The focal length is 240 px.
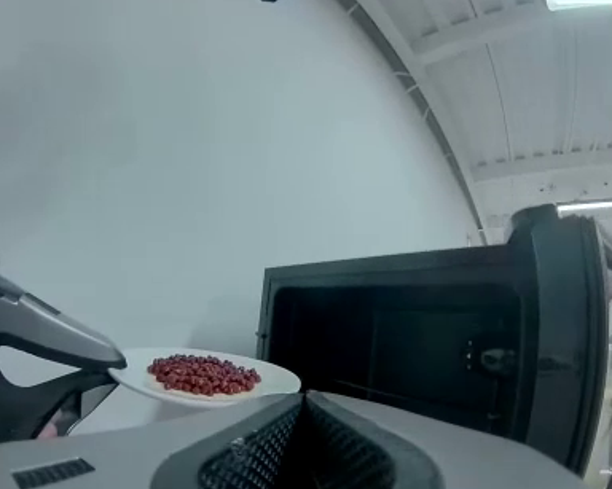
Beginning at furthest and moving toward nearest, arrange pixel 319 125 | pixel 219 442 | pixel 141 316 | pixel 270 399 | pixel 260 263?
pixel 319 125 > pixel 260 263 > pixel 141 316 > pixel 270 399 > pixel 219 442

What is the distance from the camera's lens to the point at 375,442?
2.34 inches

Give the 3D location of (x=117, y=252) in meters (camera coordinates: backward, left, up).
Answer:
(-0.446, 0.412, -0.010)

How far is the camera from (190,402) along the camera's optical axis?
4.28 inches

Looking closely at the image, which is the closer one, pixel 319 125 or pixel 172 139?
pixel 172 139

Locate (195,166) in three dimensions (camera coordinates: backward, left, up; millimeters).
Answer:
(-600, 293, 213)

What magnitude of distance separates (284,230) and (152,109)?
526mm

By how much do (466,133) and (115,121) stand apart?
4.397 meters

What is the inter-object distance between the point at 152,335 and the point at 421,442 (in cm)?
58.8

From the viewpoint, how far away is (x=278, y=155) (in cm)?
82.8

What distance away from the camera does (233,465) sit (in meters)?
0.056

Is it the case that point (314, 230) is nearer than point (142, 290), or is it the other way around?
point (142, 290)

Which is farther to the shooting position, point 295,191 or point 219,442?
point 295,191

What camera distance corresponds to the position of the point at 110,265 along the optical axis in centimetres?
43.2

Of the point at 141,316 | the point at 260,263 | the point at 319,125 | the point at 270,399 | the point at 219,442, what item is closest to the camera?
the point at 219,442

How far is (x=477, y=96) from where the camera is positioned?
264.5 cm

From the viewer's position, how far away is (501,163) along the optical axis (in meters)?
3.485

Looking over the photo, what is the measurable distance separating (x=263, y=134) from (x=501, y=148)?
4347 millimetres

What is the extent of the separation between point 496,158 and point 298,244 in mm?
4511

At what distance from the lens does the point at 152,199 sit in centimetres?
51.3

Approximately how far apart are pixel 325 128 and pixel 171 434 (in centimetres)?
120.2

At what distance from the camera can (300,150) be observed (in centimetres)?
92.1

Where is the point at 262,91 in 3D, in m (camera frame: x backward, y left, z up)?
(-0.813, 0.158, 0.567)
